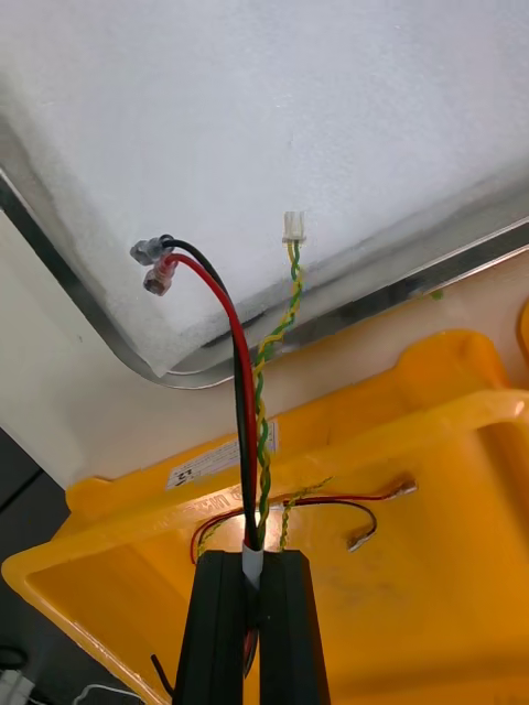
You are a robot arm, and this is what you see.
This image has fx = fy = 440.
estimated 3D distance, the spot at column 450, row 281 to the spot at column 478, row 435	0.111 metres
Distance (the spot at column 285, row 388, the spot at column 82, row 114)	0.164 metres
Euclidean distance the spot at column 65, row 429 to the spot at column 139, row 237	0.149 metres
range to the spot at column 224, row 153	0.183 metres
measured depth of the spot at column 65, row 429	0.283 metres
depth at the spot at column 450, row 281	0.171 metres
the spot at column 285, row 388 distance to camera	0.245 metres
